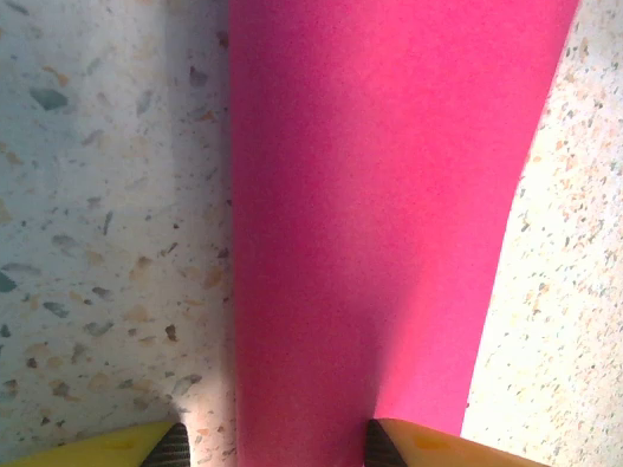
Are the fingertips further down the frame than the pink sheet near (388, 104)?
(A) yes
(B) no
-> (A)
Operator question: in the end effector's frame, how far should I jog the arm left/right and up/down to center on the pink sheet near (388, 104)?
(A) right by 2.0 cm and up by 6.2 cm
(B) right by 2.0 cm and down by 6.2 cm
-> (A)
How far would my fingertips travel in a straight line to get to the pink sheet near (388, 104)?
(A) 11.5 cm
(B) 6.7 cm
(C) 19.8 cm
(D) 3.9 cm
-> (B)
